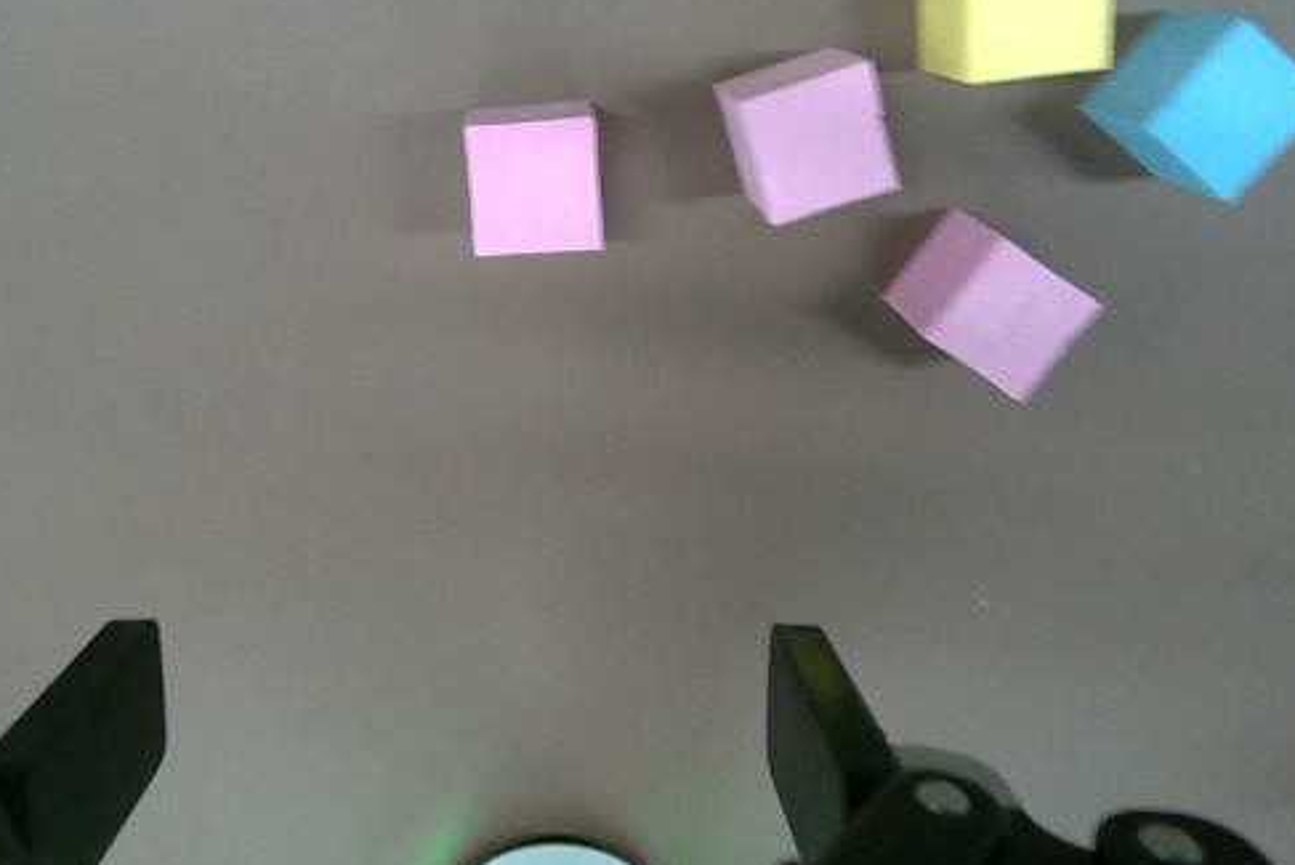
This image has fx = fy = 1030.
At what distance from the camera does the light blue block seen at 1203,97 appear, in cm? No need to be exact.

46 cm

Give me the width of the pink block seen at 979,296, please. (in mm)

60 mm

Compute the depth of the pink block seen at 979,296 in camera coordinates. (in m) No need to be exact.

0.49 m

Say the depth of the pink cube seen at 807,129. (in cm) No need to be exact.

47 cm

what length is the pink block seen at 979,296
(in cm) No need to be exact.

9 cm

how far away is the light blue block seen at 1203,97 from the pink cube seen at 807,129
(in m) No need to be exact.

0.18 m

